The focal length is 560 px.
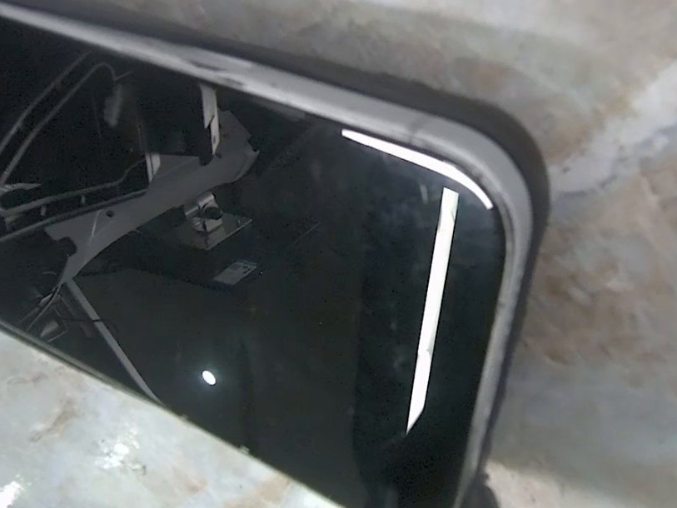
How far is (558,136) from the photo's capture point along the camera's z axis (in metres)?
0.075

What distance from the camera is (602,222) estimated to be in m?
0.077

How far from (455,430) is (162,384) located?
6.2 centimetres

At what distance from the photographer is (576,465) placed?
0.098m

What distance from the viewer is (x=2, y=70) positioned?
104 millimetres

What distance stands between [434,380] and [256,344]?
0.033 m

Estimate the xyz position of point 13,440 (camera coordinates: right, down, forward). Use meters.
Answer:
(-0.094, 0.050, 0.190)

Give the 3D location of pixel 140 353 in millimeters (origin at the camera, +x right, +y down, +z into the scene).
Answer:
(-38, 18, 120)

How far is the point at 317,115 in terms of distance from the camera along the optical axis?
77 mm

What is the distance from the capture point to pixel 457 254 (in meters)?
0.076

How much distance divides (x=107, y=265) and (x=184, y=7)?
47 millimetres

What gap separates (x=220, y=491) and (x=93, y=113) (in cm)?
9.4

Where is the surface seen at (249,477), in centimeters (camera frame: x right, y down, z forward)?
(-2.0, 4.9, 14.3)

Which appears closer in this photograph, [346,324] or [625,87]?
[625,87]

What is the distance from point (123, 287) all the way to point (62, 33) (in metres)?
0.043

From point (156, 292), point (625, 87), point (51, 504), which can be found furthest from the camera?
point (51, 504)

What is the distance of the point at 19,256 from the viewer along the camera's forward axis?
0.411 feet

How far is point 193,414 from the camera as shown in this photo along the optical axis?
0.395 feet

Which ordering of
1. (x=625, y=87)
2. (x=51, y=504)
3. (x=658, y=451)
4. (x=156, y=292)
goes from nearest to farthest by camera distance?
(x=625, y=87)
(x=658, y=451)
(x=156, y=292)
(x=51, y=504)

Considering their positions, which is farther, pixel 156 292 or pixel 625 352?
pixel 156 292

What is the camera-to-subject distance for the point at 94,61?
0.092 m

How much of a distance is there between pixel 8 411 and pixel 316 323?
13.1 centimetres

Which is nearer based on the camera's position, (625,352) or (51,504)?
(625,352)
